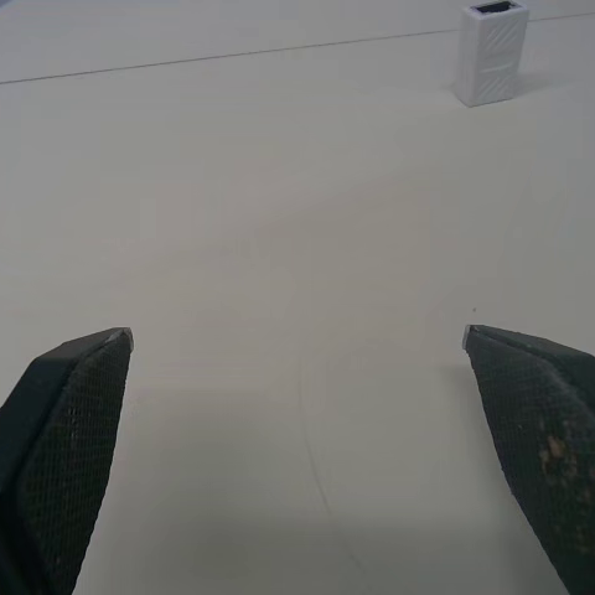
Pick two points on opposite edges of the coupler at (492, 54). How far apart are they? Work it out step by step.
True size: about 2.6 cm
Edges: (457, 49), (520, 58)
Size in pixels = sqrt((520 - 457)^2 + (58 - 49)^2) = 64 px
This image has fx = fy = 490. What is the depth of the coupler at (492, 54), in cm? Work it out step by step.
Depth = focal length * true size / size in pixels = 490 * 2.6 / 64 = 19.9 cm
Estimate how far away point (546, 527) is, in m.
0.072
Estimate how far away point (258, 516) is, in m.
0.101
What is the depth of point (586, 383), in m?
0.068
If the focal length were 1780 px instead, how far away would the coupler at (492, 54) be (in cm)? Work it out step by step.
Depth = focal length * true size / size in pixels = 1780 * 2.6 / 64 = 72.3 cm
